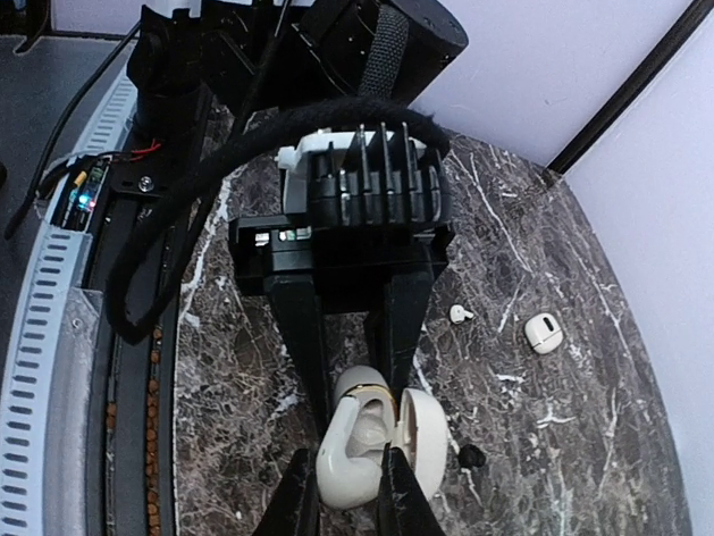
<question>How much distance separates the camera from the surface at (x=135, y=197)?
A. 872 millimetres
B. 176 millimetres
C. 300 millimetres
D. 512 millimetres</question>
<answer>C</answer>
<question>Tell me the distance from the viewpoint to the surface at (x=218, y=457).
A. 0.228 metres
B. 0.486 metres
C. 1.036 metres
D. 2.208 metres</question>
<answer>A</answer>
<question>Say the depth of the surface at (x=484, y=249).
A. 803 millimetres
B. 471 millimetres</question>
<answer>B</answer>
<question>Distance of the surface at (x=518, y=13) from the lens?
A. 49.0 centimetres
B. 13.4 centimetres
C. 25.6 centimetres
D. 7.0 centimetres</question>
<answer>A</answer>
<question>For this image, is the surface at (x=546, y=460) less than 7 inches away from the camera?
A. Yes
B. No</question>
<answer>B</answer>
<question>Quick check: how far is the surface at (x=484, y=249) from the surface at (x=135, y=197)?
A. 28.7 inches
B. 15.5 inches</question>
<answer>B</answer>
